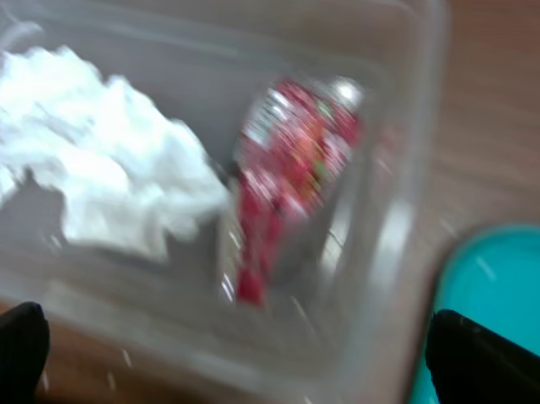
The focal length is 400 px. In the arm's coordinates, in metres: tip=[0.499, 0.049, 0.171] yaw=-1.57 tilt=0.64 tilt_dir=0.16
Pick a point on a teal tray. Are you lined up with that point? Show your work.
Teal tray: pixel (535, 280)
Going straight down, the gripper lands at: (263, 285)
Offset right in the picture ≈ 0.164 m
Offset up in the picture ≈ 0.004 m
Picture right, in the arm's axes = (cos(yaw), sin(yaw)) = (cos(-1.57), sin(-1.57)) = (0.001, -1.000)
Picture up, in the arm's axes = (-sin(yaw), cos(yaw)) = (1.000, 0.001)
Move = offset right × picture right + offset up × picture up = 0.164 × (0.001, -1.000) + 0.004 × (1.000, 0.001) = (0.004, -0.164) m
New position = tip + move = (0.499, 0.049) + (0.004, -0.164) = (0.503, -0.115) m
Distance to move = √(0.004² + (-0.164)²) = 0.164 m
Lined up (within 0.02 m)? 0.164 ≥ 0.02, so no
